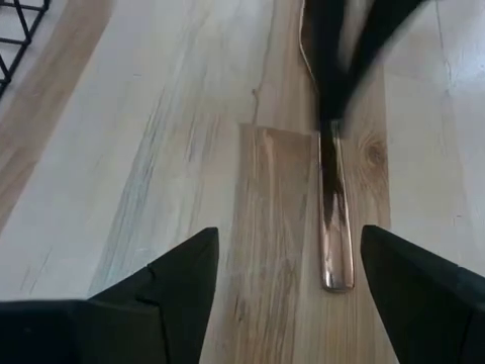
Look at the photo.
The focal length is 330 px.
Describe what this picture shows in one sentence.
A black gripper is above a wood-plank surface where a shiny copper-coloured utensil lies, with part of a black wire object in the upper left corner.
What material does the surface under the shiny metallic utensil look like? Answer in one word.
Wood
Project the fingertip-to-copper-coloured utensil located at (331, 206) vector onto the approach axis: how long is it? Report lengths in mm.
57mm
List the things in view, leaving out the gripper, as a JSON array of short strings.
["shiny copper-coloured utensil", "wood-plank surface", "black wire object"]
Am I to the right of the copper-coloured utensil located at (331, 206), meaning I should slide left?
no
